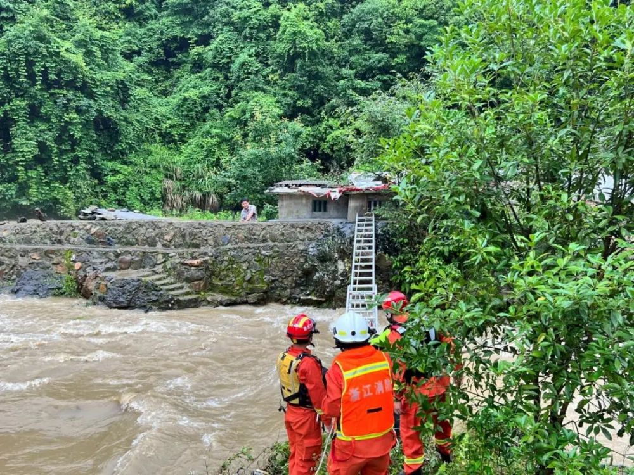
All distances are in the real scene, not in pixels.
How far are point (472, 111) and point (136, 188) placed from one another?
20.6m

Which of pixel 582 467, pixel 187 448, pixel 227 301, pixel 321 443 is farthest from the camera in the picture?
pixel 227 301

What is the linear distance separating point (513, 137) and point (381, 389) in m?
1.75

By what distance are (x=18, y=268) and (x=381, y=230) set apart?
430 inches

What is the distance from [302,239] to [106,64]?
566 inches

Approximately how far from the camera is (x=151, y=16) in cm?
2609

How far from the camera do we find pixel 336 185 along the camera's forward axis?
14.8 m

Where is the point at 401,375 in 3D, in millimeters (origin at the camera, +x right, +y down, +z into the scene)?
(622, 1017, 3197)

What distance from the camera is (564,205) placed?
2178 mm

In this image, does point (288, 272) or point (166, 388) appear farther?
point (288, 272)

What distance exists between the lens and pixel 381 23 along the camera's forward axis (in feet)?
74.4

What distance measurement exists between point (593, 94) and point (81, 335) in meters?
10.2

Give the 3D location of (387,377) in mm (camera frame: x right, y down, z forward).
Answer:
(466, 930, 2895)

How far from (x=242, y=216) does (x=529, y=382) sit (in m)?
12.6

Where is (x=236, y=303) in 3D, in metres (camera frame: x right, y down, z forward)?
(-2.31, 1.88, 12.45)

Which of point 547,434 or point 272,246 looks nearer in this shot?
point 547,434

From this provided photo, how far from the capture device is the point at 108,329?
10031 millimetres

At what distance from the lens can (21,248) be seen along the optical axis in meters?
13.3

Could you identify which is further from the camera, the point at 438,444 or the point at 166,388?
the point at 166,388

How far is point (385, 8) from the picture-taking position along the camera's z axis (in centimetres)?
2278

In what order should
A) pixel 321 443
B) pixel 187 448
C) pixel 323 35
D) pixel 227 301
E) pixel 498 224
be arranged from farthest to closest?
pixel 323 35 → pixel 227 301 → pixel 187 448 → pixel 321 443 → pixel 498 224

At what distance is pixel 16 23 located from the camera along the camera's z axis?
18.7 metres

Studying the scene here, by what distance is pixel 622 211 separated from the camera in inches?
89.9
